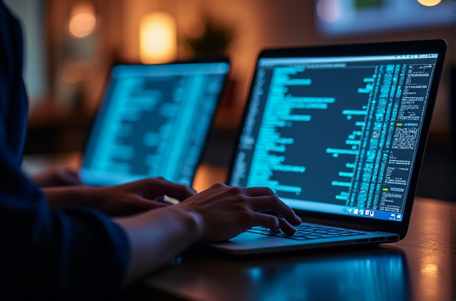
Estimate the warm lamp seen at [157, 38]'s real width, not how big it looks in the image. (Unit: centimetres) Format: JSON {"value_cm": 17.8}
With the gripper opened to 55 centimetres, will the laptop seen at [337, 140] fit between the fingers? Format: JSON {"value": true}
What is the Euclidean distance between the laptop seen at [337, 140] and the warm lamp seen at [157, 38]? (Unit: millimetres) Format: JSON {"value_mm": 3242}
